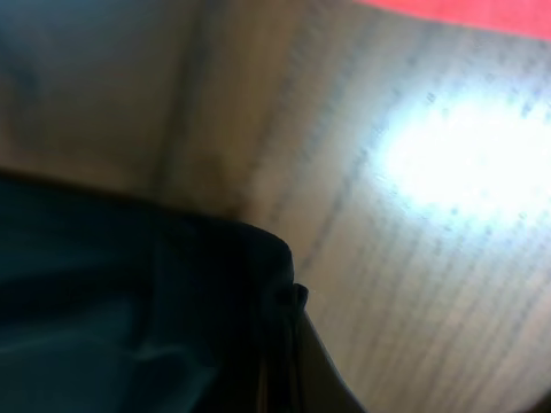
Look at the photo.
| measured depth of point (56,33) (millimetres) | 88 |
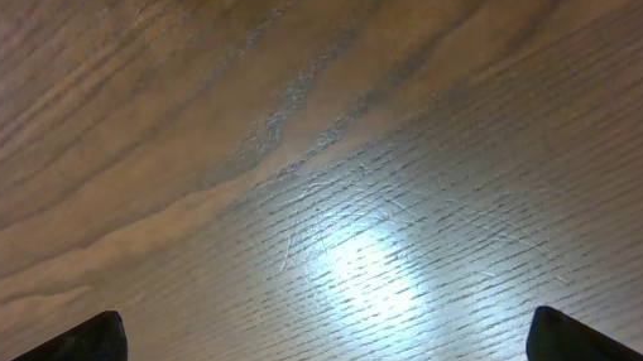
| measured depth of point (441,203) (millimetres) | 177 |
